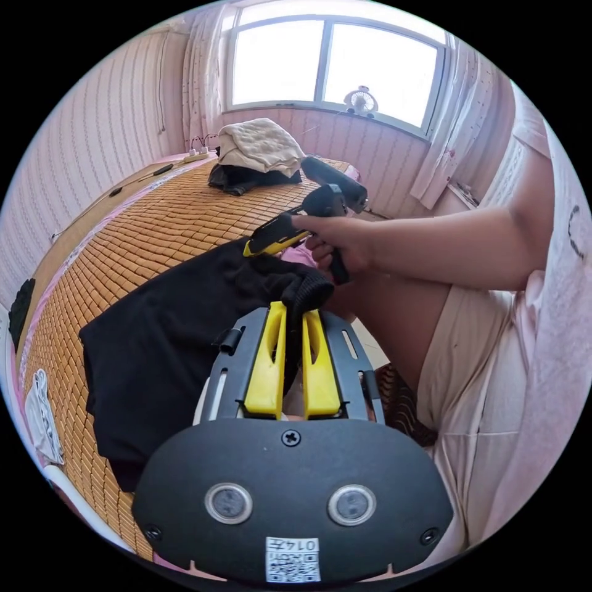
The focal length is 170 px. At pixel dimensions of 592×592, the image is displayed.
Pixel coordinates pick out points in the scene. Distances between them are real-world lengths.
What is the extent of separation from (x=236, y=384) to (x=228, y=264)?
0.24 m

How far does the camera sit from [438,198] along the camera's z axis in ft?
2.96

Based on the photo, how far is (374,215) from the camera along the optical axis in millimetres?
1393

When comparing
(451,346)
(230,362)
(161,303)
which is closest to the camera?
(230,362)

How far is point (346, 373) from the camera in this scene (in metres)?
0.07

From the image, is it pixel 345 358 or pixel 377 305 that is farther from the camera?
pixel 377 305

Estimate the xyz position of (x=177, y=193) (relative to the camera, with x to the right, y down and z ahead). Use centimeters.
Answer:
(-45.0, -39.8, 46.8)

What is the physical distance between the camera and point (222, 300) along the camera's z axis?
23.3cm

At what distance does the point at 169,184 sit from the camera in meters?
0.53

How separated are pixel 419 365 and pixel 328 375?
0.19m

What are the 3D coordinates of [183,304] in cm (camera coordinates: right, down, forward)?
(-17.0, 0.4, 22.1)

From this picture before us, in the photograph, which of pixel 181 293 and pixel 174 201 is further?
pixel 174 201

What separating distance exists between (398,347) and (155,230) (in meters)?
0.59

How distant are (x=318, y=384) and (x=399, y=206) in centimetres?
169.8

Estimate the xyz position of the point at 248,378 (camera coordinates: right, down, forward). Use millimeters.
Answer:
(-22, 33, 68)

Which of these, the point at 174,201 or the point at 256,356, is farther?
the point at 174,201

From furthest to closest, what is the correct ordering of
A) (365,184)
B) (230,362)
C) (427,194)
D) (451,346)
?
(365,184) > (427,194) > (451,346) > (230,362)

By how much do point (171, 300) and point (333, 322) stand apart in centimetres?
24.5

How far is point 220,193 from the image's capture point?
17.78 inches

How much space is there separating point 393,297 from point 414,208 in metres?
1.52

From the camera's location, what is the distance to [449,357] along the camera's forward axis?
0.14 metres

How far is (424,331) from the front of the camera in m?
0.18

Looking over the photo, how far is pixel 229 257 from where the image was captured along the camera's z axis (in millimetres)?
273
